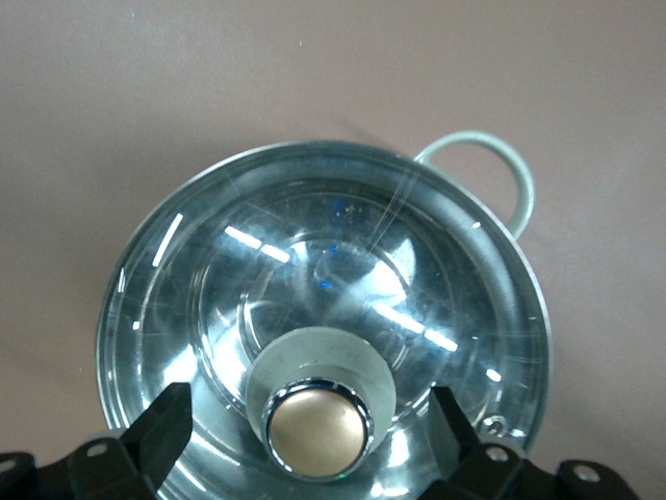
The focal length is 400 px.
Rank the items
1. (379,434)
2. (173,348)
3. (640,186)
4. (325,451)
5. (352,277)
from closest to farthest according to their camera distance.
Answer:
(325,451), (379,434), (173,348), (352,277), (640,186)

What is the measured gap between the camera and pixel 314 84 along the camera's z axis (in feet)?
1.049

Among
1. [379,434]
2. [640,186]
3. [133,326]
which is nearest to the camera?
[379,434]

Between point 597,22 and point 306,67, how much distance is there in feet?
0.749

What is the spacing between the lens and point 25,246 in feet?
1.124

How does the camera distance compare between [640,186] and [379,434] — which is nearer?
[379,434]

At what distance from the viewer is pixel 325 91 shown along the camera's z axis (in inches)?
12.61

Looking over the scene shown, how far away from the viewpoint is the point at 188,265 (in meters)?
0.231

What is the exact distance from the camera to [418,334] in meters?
0.301

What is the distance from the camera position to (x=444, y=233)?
22.0 cm

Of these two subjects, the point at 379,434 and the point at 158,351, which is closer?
the point at 379,434

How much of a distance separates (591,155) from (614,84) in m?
0.056

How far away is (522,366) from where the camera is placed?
8.31 inches

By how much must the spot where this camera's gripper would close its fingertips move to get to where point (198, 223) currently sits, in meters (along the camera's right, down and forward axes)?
(-0.063, -0.079, 0.051)

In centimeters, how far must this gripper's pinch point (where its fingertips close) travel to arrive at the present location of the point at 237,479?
13.0

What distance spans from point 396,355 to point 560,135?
0.718 ft

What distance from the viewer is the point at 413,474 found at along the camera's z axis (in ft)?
0.813

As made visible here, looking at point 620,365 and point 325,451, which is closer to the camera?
point 325,451

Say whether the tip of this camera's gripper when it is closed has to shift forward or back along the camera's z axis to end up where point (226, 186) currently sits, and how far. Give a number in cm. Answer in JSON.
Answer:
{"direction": "forward", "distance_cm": 4.1}

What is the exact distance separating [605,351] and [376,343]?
20.6 cm

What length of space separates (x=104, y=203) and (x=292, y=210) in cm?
18.9

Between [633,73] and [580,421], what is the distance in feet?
0.962

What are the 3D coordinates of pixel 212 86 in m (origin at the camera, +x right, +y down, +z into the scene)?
(-0.099, -0.134, 0.321)

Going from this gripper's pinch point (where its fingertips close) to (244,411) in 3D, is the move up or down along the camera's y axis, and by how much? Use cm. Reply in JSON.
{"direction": "down", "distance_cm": 4.3}

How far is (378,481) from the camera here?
24.7 cm

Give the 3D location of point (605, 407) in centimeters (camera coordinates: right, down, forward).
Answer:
(23.7, 13.5, 35.2)

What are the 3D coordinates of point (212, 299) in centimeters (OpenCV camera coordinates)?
(-8.0, 2.9, 26.2)
